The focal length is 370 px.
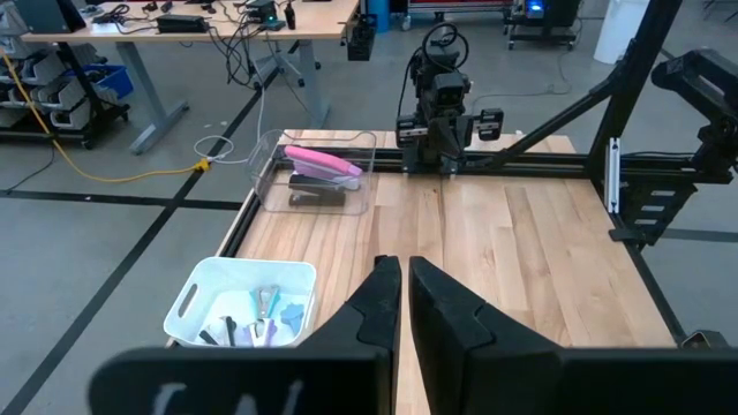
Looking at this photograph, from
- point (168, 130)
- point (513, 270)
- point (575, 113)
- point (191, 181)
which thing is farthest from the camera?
point (168, 130)

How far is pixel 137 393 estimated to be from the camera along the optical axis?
3.6 cm

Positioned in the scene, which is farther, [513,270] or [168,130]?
[168,130]

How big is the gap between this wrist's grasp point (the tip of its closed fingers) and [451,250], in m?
0.603

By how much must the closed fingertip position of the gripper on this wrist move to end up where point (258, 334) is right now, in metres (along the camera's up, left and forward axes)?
(-0.172, 0.185, 0.465)

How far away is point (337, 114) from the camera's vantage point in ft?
9.568

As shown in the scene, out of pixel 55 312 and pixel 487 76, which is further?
pixel 487 76

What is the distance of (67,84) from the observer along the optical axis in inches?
98.81

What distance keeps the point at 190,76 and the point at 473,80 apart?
2.667 m

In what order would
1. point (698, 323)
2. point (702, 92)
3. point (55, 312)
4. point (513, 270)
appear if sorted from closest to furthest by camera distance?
point (513, 270), point (702, 92), point (698, 323), point (55, 312)

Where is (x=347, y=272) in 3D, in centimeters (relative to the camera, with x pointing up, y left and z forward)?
(-11.0, 4.3, 66.7)

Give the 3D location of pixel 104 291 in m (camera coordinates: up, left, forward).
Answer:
(-0.373, 1.247, 1.722)

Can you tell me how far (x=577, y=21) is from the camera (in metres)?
3.999

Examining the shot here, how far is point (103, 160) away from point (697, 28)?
5660mm

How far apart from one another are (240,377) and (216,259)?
24.17 inches

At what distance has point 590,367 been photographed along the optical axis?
0.117 ft

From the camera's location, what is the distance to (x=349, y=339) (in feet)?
0.201

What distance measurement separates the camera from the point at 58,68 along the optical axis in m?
2.509

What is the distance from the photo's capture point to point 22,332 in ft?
5.182

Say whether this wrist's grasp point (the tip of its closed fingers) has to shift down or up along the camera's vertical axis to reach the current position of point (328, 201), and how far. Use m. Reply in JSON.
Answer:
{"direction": "up", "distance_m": 0.040}

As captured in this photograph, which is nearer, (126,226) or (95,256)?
(95,256)

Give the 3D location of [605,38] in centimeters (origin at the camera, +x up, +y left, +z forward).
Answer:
(152.6, -206.9, 326.6)

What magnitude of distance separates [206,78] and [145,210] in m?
1.903

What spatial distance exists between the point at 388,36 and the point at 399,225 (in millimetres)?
4096

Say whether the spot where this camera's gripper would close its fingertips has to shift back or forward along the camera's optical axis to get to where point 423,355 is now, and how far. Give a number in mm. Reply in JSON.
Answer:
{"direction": "back", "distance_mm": 21}

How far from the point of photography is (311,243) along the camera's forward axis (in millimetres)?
721

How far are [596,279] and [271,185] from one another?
0.677 metres
